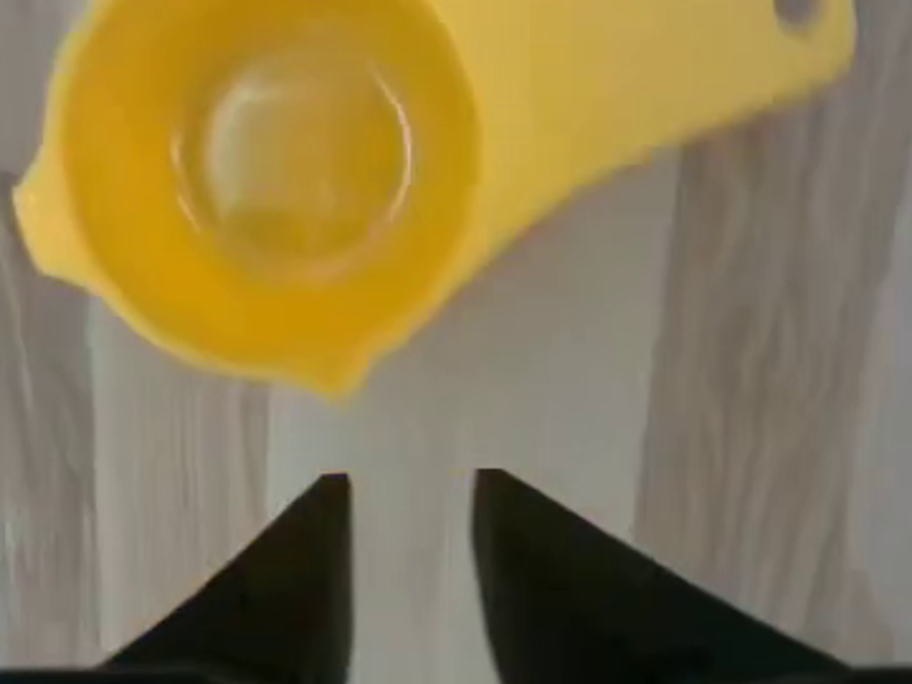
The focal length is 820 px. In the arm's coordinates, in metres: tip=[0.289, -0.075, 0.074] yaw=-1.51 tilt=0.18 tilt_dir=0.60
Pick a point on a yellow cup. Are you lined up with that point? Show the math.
Yellow cup: pixel (345, 89)
Going straight down, the gripper lands at: (413, 377)
Error right in the image ≈ -0.015 m
Error up in the image ≈ 0.064 m
Image right, in the arm's axes = (cos(yaw), sin(yaw)) = (cos(-1.51), sin(-1.51)) = (0.061, -0.998)
Image up, in the arm's axes = (-sin(yaw), cos(yaw)) = (0.998, 0.061)
Move = error right · image right + error up · image up = -0.015 · (0.061, -0.998) + 0.064 · (0.998, 0.061) = (0.063, 0.019) m
Target = tip + move = (0.289, -0.075) + (0.063, 0.019) = (0.352, -0.056) m
Length of the move = √(0.063² + 0.019²) = 0.066 m
Lined up (within 0.02 m)? 0.066 ≥ 0.02, so no
